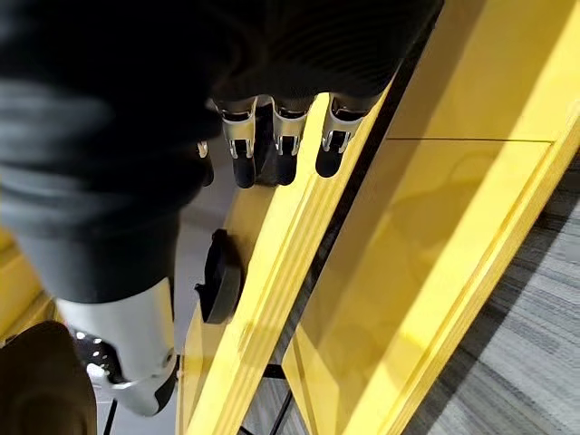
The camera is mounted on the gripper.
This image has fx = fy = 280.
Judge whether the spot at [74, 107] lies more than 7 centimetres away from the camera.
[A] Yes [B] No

B

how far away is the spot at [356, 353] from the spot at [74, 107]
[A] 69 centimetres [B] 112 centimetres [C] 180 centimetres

A

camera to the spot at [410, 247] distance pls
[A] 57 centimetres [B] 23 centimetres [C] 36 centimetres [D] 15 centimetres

A

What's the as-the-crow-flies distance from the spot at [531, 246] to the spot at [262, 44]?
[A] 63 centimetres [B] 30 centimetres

A

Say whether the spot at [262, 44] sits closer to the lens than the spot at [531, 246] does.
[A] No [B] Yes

B

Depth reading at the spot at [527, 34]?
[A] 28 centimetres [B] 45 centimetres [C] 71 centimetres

B

